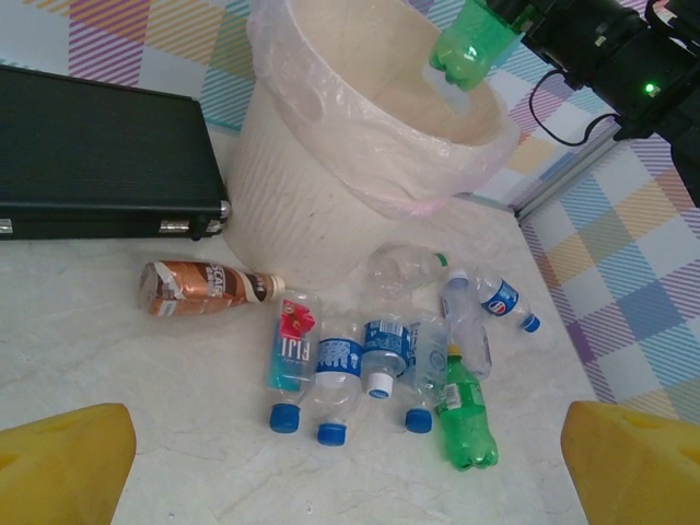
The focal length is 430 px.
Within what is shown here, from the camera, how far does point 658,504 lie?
0.07 m

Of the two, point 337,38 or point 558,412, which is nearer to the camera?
point 337,38

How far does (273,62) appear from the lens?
1.220 feet

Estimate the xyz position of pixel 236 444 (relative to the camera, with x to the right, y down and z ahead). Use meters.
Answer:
(-0.111, 0.187, 0.442)

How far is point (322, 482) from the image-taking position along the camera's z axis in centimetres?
46.2

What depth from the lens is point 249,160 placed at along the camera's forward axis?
0.47m

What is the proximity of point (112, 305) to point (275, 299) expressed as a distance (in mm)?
182

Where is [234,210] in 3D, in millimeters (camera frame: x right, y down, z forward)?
(-134, -65, 527)

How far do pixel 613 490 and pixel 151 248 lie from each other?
52.1 centimetres

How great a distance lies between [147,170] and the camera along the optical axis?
0.49m

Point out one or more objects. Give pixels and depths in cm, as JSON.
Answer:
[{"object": "blurred green yellow-capped bottle", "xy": [470, 44], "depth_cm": 39.6}, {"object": "brown bottle", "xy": [208, 287], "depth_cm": 46.1}, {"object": "pale table", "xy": [164, 372], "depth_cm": 44.6}]

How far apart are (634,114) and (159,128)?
50.6cm

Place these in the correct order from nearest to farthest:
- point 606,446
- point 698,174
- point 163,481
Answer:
point 606,446
point 698,174
point 163,481

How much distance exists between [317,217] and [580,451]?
0.39 meters

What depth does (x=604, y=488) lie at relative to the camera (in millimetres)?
80

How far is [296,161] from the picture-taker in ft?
1.36

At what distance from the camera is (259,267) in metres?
0.55

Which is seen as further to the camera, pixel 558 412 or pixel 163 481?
pixel 558 412
